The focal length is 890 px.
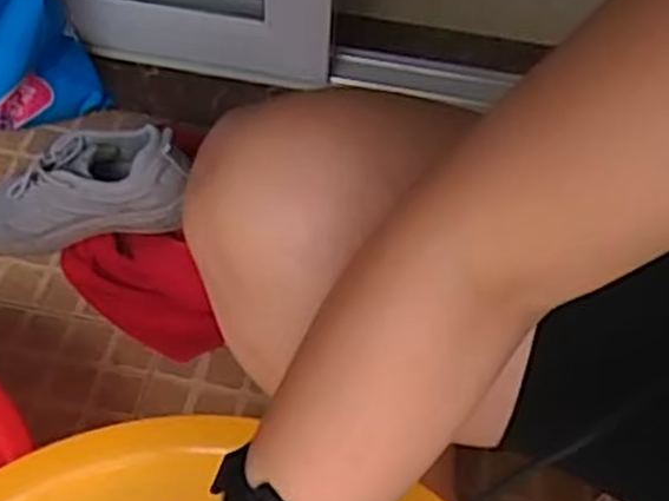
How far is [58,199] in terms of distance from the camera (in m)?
0.90

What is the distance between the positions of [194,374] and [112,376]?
8.3 centimetres

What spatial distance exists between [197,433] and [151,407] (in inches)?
17.24

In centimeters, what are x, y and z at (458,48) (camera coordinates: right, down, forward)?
(17.1, -28.0, 122.9)

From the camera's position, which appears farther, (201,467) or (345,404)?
(201,467)

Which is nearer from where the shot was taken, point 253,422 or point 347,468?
point 347,468

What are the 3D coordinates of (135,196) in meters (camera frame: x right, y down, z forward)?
(-0.203, -0.055, 0.896)

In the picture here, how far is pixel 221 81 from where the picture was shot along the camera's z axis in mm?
1157

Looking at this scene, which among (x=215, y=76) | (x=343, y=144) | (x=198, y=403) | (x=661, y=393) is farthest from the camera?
(x=215, y=76)

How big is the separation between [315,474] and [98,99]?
32.35 inches

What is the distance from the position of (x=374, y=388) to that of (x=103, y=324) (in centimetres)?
65.5

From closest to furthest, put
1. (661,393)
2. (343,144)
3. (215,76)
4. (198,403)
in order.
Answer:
1. (343,144)
2. (661,393)
3. (198,403)
4. (215,76)

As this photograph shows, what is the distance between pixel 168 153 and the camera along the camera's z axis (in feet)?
2.94

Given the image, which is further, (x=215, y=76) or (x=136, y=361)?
(x=215, y=76)

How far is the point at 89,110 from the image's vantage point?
108.8 cm

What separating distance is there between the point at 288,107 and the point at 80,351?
0.61 m

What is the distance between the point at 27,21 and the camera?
943 mm

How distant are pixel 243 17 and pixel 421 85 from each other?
250 mm

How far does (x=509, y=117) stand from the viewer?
0.30 meters

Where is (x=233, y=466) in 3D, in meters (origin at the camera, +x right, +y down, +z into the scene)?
(-0.044, 0.093, 0.384)

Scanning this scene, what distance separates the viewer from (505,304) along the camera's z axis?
1.088 ft

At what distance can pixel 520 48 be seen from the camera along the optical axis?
1243 millimetres

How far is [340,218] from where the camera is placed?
1.245 ft
